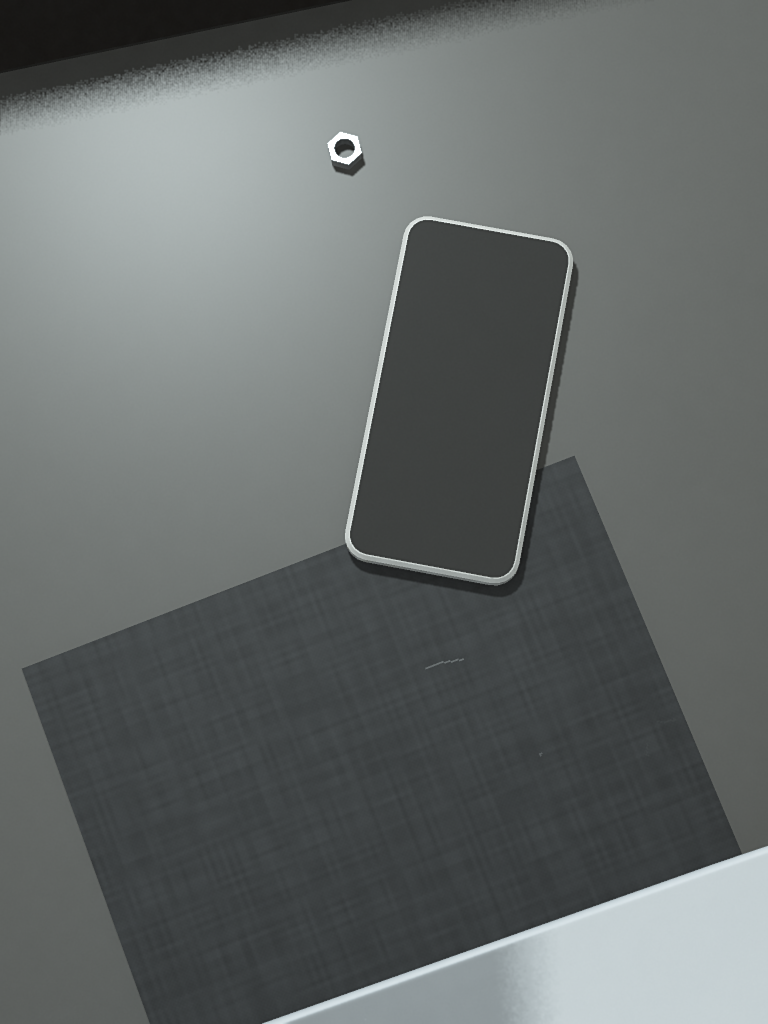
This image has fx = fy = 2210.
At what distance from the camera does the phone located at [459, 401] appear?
It's roughly 0.902 metres from the lens.

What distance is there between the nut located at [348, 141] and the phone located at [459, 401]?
My estimate is 0.123 metres.

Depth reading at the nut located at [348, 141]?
0.931 metres, roughly.

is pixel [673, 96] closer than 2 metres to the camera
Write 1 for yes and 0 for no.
1

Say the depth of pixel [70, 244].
Maybe 0.926 metres.

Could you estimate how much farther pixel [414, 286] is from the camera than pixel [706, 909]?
Something like 0.526 metres.

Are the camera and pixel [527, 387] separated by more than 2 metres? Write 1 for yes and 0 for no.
0

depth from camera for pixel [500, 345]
Roughly 0.907 metres.

